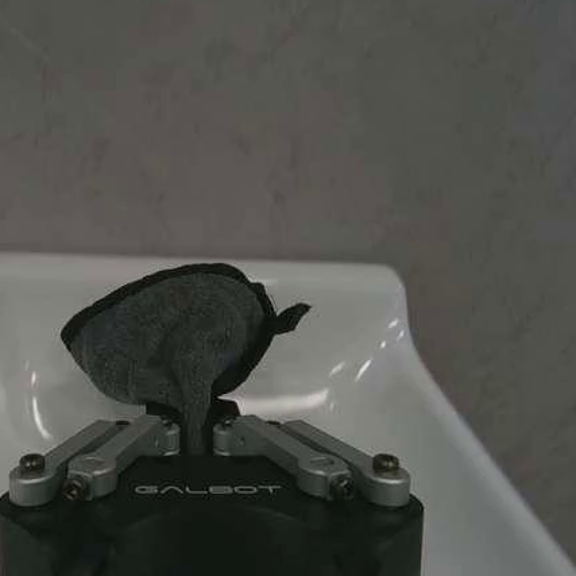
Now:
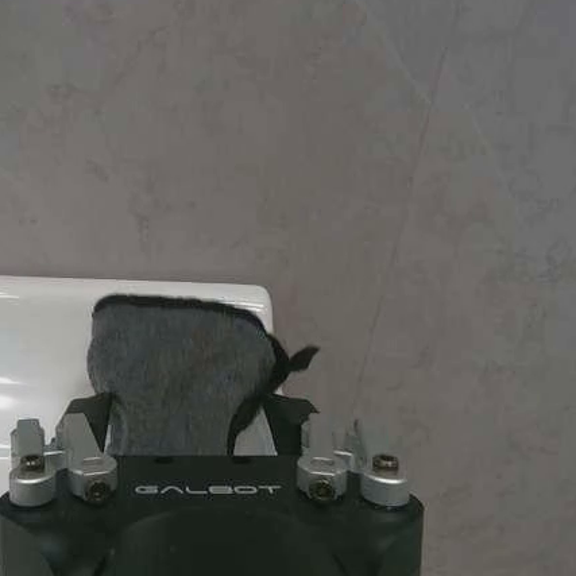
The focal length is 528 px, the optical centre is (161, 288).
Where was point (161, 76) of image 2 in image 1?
[328, 39]
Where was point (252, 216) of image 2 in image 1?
[389, 194]
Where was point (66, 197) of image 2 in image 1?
[201, 172]
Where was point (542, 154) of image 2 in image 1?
out of view
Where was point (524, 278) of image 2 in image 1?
out of view
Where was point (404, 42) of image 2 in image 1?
out of view
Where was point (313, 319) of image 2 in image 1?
[424, 297]
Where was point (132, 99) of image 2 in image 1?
[292, 64]
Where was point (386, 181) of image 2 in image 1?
[527, 159]
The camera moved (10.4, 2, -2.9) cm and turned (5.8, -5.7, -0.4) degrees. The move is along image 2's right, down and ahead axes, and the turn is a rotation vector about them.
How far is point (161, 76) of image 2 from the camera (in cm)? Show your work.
Same point in image 1: (328, 39)
Lens distortion: small
Without the rotation = (328, 39) rotated by (-5.8, 5.7, 0.4) degrees = (381, 95)
Shift in x = 381 - 161 = 220 px
Pixels from centre = 381 - 161 = 220 px
Depth = (focal length · move right - pixels from centre · move ahead) / shift = (528 · 10.4 - 220 · (-2.9)) / 220 = (5491.2 - (-638)) / 220 = 6129.2 / 220 = 27.9 cm
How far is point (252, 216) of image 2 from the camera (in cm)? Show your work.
Same point in image 1: (389, 194)
Lens distortion: small
Without the rotation = (389, 194) rotated by (-5.8, 5.7, 0.4) degrees = (451, 247)
Shift in x = 451 - 252 = 199 px
Pixels from centre = 451 - 161 = 290 px
Depth = (focal length · move right - pixels from centre · move ahead) / shift = (528 · 10.4 - 290 · (-2.9)) / 199 = (5491.2 - (-841)) / 199 = 6332.2 / 199 = 31.8 cm
